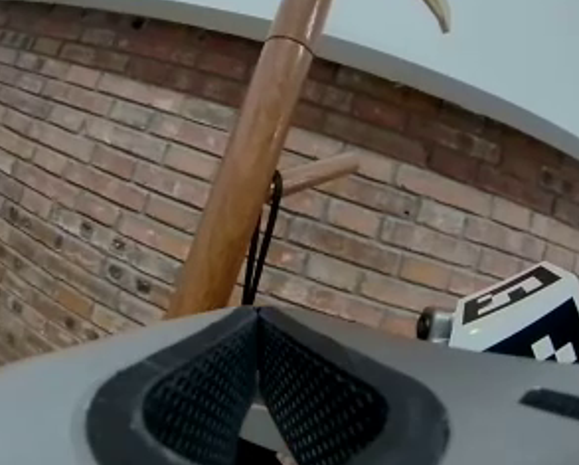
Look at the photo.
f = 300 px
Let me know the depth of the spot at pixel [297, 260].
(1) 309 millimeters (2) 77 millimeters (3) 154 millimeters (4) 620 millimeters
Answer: 4
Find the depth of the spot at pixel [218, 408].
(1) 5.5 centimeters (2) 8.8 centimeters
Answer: 2
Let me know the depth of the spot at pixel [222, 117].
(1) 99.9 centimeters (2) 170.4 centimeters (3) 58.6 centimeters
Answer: 3
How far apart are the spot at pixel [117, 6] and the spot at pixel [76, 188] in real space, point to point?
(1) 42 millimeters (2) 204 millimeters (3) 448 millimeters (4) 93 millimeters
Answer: 3
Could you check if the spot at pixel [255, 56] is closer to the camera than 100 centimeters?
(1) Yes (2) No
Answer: 1
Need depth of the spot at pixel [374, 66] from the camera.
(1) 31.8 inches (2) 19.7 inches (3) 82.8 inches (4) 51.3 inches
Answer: 2
